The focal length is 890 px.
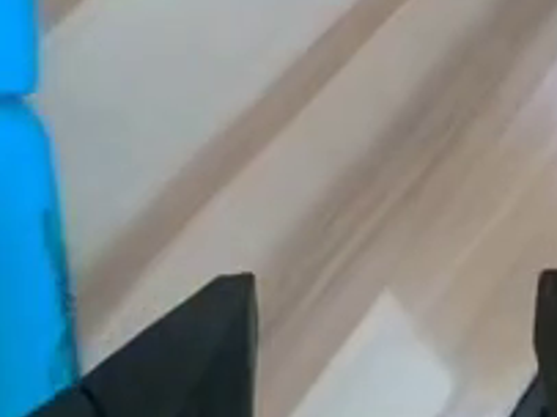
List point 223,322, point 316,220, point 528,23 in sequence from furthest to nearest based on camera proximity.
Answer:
point 528,23 → point 316,220 → point 223,322

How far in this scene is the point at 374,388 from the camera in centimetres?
19.4

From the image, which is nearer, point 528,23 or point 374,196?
point 374,196

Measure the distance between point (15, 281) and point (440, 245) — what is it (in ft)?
0.338

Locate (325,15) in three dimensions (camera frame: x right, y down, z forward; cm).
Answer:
(1.0, -4.0, 18.2)

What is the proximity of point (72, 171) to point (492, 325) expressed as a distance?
11.3 cm

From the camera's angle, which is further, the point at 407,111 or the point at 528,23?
the point at 528,23

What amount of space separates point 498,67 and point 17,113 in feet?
0.401

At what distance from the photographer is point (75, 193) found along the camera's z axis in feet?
0.501

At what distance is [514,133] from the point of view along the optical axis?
21.7cm

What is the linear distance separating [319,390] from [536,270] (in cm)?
7.3

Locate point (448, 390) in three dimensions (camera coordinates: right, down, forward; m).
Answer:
(0.040, 0.042, 0.208)

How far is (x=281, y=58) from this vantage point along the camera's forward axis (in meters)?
0.176

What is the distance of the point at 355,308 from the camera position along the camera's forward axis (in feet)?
0.623

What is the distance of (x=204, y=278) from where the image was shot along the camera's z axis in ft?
0.551

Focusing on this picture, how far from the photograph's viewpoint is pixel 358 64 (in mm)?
187

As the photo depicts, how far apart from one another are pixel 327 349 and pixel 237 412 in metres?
0.097

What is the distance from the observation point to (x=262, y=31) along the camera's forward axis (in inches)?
6.81

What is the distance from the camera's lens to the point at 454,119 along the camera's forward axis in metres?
0.205

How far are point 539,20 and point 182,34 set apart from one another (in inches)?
4.08

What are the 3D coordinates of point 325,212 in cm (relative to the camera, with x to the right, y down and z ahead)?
(1.0, 0.1, 18.4)

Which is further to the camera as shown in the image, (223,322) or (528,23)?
(528,23)

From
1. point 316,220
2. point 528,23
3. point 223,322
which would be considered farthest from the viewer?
point 528,23
